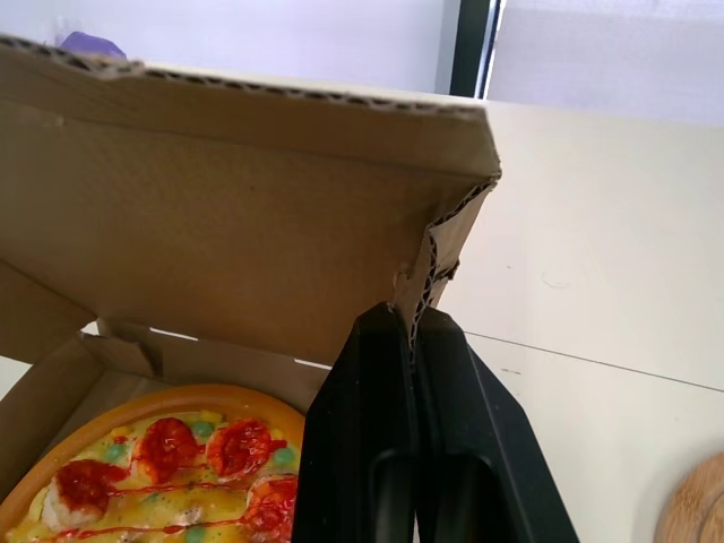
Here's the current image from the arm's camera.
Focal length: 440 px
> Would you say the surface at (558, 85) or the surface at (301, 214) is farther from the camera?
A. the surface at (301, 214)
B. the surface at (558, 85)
B
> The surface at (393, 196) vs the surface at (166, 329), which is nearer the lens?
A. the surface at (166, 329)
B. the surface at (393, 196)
B
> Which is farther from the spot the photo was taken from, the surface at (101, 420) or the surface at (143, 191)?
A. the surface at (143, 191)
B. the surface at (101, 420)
B
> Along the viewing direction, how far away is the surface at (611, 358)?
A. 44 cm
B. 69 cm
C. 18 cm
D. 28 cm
D
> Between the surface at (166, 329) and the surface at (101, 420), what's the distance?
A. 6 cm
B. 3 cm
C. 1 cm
A
